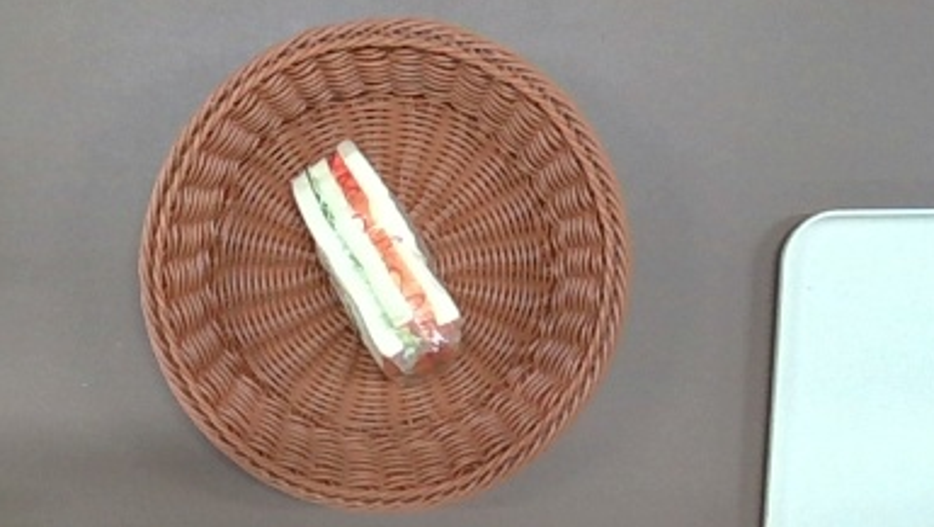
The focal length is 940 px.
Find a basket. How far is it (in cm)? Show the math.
Location: (226, 312)
Edge pixels: (139, 264), (629, 264)
Size in pixels = 629 − 139 = 490 px
Actual size ≈ 29.6 cm
Distance = focal length × actual size ÷ size in pixels = 940 × 29.6 ÷ 490 = 56.8 cm
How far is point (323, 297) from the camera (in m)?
0.612
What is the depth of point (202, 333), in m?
0.599
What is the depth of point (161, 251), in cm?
56.6
